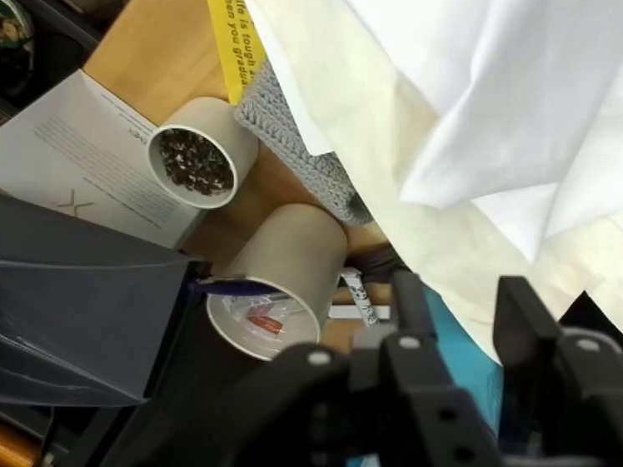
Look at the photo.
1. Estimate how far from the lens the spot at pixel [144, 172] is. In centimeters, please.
Looks like 51.8 centimeters.
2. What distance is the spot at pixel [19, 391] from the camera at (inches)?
Around 21.5 inches.
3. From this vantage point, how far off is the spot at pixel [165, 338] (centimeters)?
Its depth is about 49.2 centimeters.
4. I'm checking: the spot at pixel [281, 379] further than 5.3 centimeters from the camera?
Yes
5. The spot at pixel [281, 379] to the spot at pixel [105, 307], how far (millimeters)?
Around 377 millimeters, point to point.
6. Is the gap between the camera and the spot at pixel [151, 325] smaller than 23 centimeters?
No
